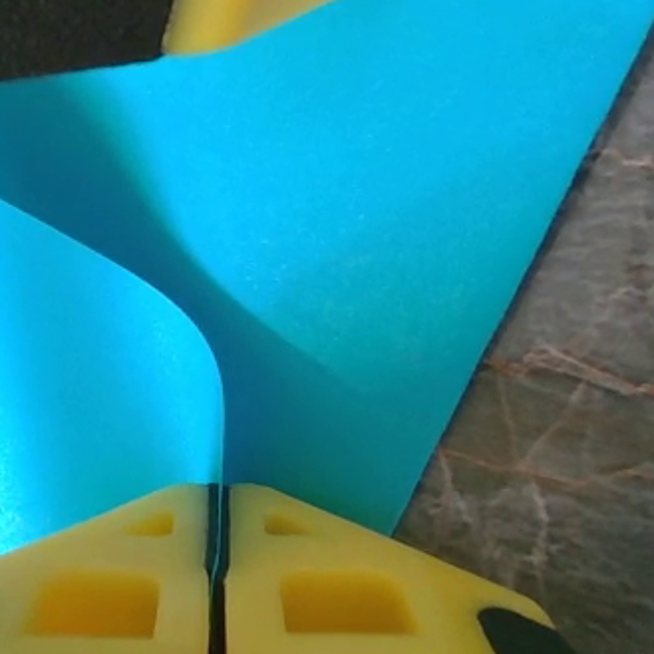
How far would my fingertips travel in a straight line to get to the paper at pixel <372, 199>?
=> Roughly 4.3 centimetres.
